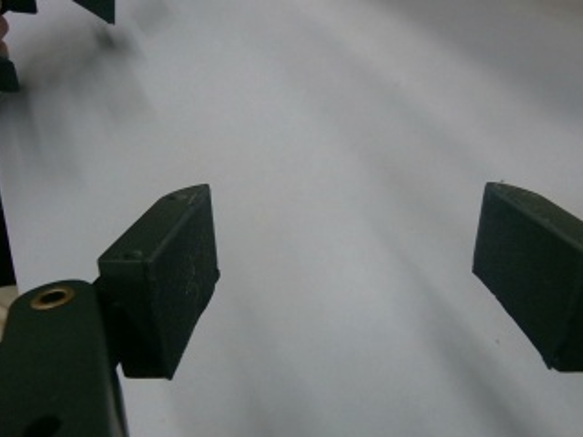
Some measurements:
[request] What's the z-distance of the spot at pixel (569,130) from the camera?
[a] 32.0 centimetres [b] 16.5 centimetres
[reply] [b] 16.5 centimetres
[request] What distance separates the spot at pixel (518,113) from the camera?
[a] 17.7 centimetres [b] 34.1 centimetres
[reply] [a] 17.7 centimetres
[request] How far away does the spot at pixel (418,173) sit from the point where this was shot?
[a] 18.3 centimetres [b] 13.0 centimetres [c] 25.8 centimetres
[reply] [a] 18.3 centimetres
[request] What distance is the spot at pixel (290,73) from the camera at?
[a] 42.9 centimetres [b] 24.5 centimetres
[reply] [b] 24.5 centimetres
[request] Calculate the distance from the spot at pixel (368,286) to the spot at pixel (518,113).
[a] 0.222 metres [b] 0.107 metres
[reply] [b] 0.107 metres
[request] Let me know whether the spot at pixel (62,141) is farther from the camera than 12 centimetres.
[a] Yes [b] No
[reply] [a] Yes
